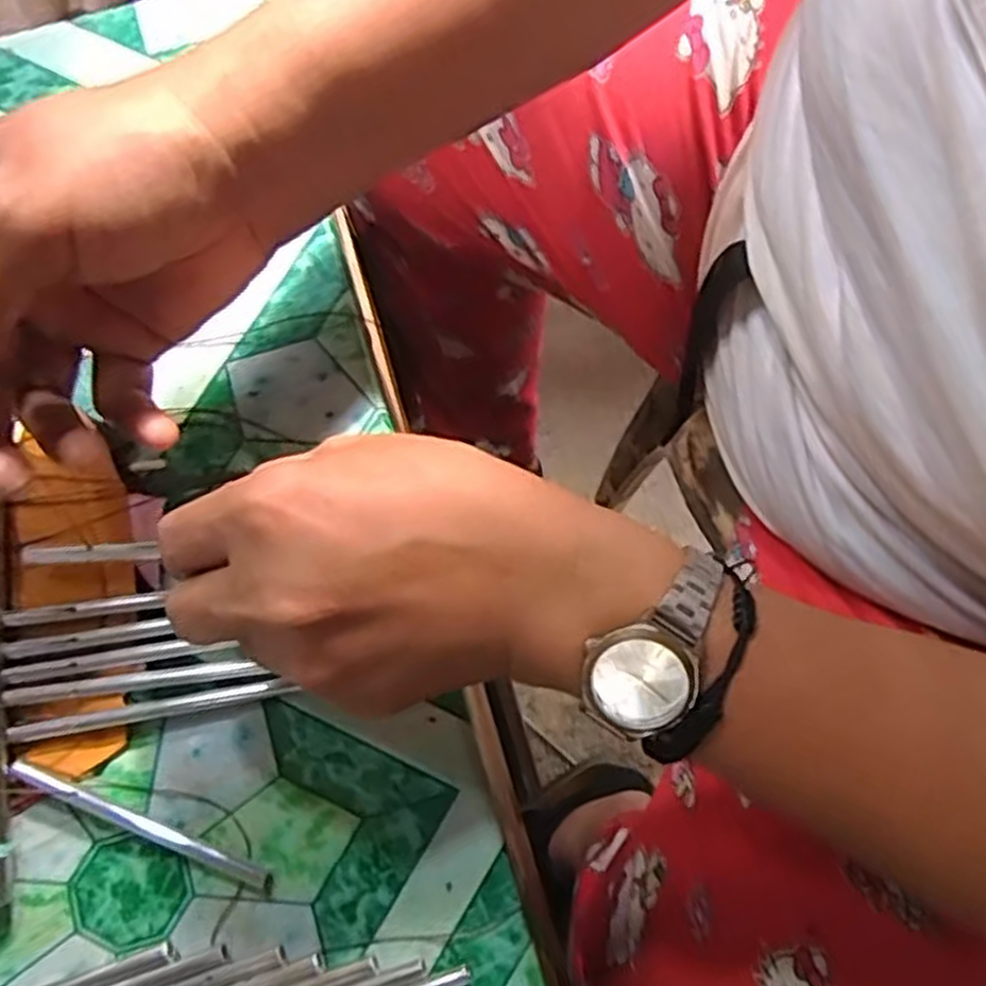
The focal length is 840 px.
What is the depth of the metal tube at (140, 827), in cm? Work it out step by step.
Edges: (8, 768), (272, 887)
Real span ≈ 10.0 cm
Span in pixels = sqrt((272 - 8)^2 + (887 - 768)^2) = 290 px
Depth = focal length * real span / span in pixels = 840 * 10.0 / 290 = 29.0 cm
